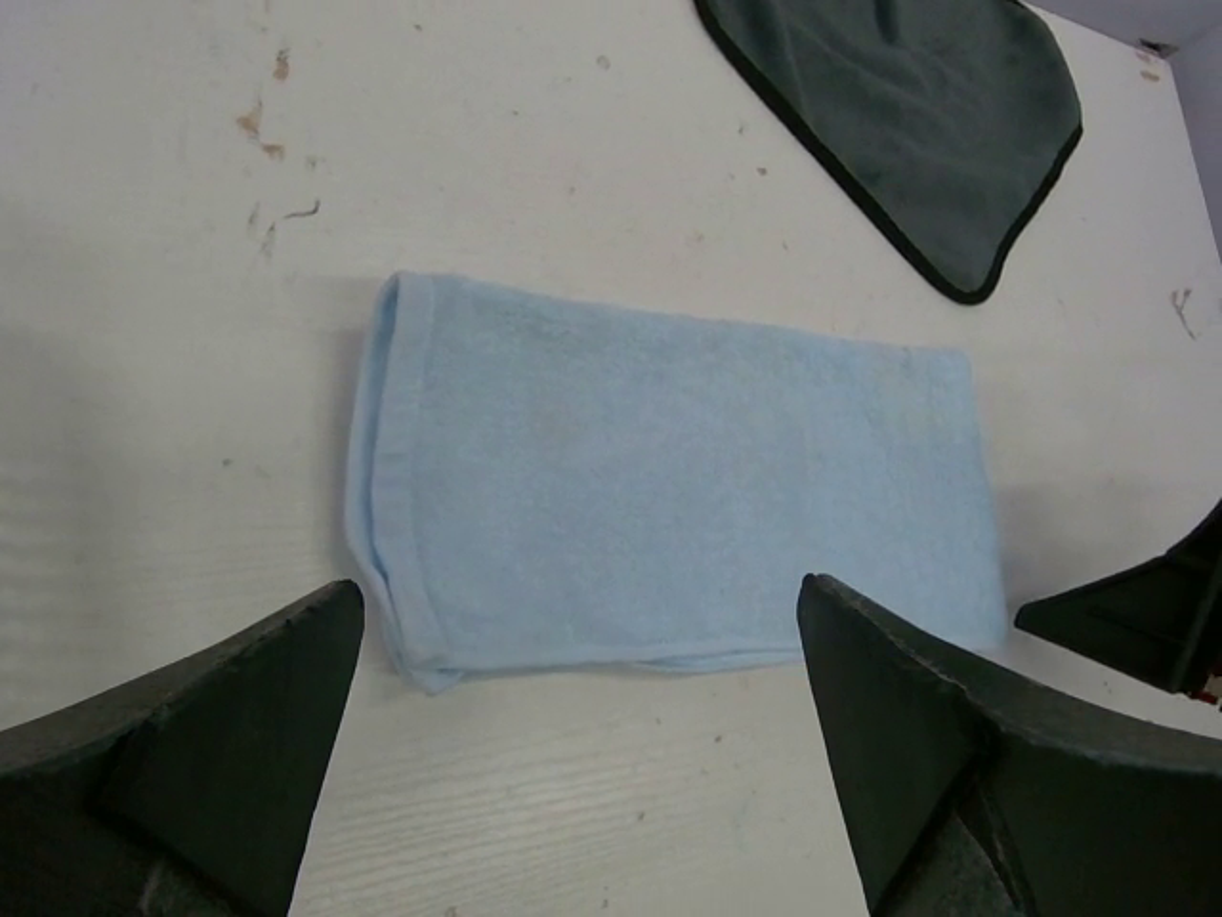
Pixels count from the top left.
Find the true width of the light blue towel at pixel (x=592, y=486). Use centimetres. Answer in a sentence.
The light blue towel at pixel (x=592, y=486) has a width of 16.7 centimetres.
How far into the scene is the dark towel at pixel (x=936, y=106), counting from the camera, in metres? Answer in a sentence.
The z-distance from the camera to the dark towel at pixel (x=936, y=106) is 0.513 metres.
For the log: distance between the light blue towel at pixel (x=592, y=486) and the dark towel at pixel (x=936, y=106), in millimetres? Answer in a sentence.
The distance of the light blue towel at pixel (x=592, y=486) from the dark towel at pixel (x=936, y=106) is about 390 millimetres.
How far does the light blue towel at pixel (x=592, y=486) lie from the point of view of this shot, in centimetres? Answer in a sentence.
The camera sees the light blue towel at pixel (x=592, y=486) at a depth of 33.6 centimetres.
